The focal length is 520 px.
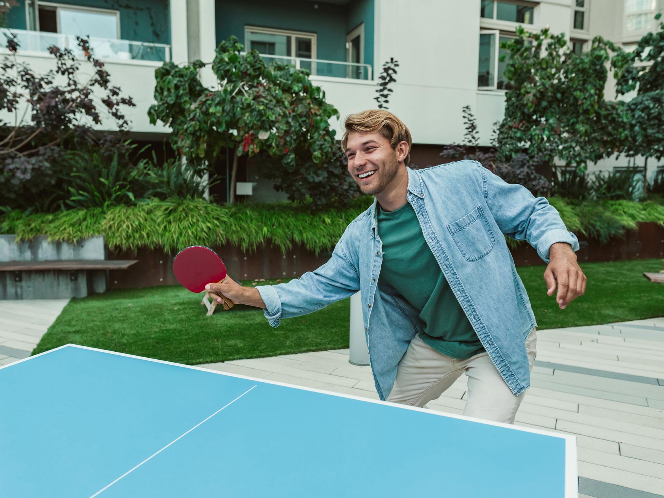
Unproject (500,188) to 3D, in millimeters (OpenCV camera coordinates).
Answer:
(715, -259, 2200)

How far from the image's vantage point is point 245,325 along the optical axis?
225 inches

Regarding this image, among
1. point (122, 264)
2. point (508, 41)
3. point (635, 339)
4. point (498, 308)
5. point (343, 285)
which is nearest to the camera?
point (498, 308)

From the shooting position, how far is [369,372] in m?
4.38

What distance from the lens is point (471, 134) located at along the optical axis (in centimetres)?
1094

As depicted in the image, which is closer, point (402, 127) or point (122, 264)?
point (402, 127)

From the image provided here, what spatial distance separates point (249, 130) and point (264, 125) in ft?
0.79

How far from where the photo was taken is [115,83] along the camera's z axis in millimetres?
10121

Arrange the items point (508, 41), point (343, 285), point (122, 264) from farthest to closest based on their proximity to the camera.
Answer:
point (508, 41) → point (122, 264) → point (343, 285)

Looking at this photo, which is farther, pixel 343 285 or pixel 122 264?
pixel 122 264

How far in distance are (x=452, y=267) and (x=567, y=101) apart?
1035 cm

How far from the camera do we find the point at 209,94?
7.97 m

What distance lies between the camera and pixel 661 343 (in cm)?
528

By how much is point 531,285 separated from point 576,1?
1362 cm

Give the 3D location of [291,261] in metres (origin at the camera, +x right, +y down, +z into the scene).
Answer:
(-0.68, 0.22, 8.70)

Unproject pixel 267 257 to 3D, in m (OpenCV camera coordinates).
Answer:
(-1.07, 0.14, 8.54)

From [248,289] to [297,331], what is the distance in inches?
132

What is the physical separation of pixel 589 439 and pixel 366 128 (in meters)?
2.41

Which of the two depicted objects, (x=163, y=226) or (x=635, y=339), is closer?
(x=635, y=339)

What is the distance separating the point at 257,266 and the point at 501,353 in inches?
266

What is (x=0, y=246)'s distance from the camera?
7385 millimetres

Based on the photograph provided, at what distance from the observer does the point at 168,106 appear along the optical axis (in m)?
8.30

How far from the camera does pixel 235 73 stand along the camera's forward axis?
790 cm
